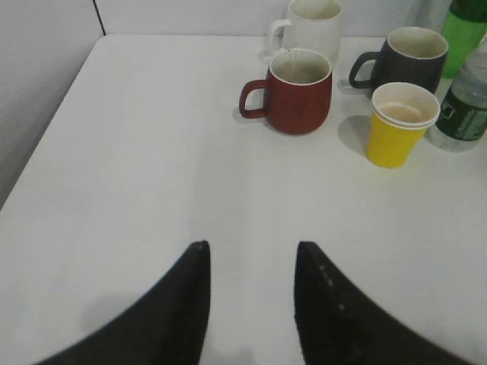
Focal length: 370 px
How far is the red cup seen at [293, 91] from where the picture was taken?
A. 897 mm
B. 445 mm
B.
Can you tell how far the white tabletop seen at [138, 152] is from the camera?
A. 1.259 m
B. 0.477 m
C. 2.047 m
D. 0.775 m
B.
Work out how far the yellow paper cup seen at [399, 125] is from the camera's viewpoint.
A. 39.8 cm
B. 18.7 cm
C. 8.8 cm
A.
